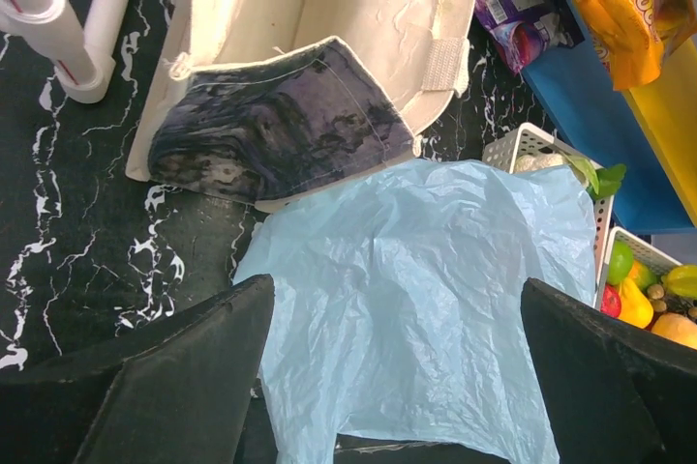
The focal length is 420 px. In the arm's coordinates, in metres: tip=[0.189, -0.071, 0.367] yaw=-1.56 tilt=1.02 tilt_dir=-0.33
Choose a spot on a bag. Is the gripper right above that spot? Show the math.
Bag: at (302, 89)
Going straight down, the gripper lands at: (253, 268)
Offset right in the image: about -0.001 m
Offset up in the image: about 0.116 m
Image right, in the arm's axes = (cos(yaw), sin(yaw)) = (cos(-1.56), sin(-1.56)) = (0.011, -1.000)
Image up, in the arm's axes = (-sin(yaw), cos(yaw)) = (1.000, 0.011)
Move = offset right * image right + offset up * image up = -0.001 * (0.011, -1.000) + 0.116 * (1.000, 0.011) = (0.116, 0.002) m
Target = tip + move = (0.189, -0.071) + (0.116, 0.002) = (0.305, -0.069) m
Length of the move = sqrt(0.116^2 + 0.002^2) = 0.116 m
Lined up (within 0.02 m)? 0.116 >= 0.02, so no
